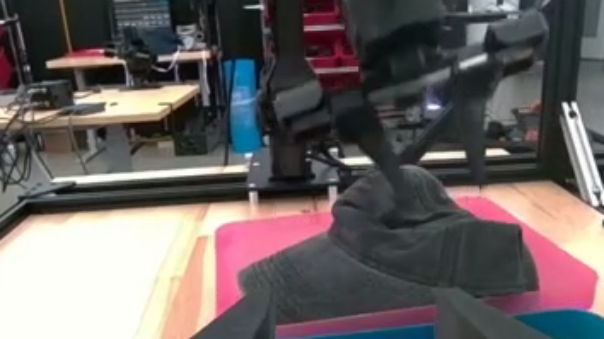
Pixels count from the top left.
Swiping the dark grey hat toward the gripper: right or left, from the camera's view?
Answer: Left.
To centre the dark grey hat, which direction would be counterproductive to pan, right or left?
Answer: Left.
